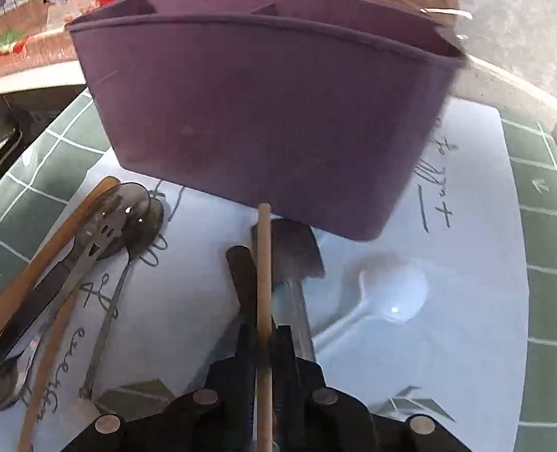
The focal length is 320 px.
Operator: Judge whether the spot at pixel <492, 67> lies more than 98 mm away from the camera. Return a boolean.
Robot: true
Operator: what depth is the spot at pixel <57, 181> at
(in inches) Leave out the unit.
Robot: 7.4
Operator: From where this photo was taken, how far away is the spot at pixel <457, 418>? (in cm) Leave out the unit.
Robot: 11.2
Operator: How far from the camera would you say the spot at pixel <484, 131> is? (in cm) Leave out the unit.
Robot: 22.4
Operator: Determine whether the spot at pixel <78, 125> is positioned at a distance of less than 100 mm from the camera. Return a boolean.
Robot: false
